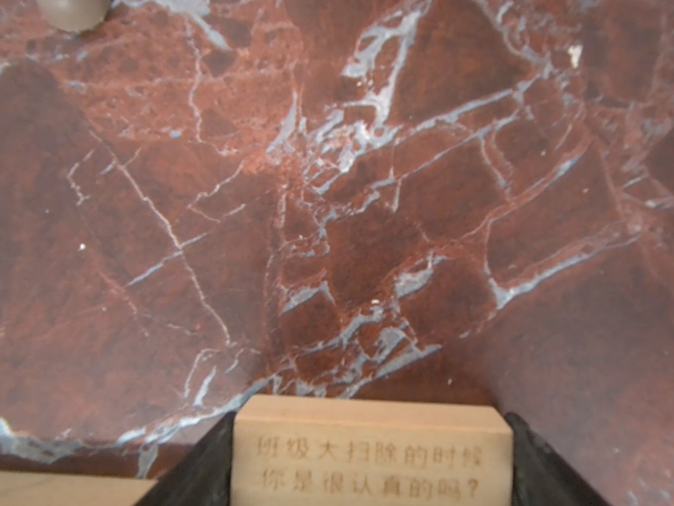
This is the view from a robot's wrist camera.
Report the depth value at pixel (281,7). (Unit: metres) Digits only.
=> 0.101
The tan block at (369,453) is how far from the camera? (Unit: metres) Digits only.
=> 0.084
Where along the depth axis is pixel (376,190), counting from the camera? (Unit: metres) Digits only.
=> 0.098
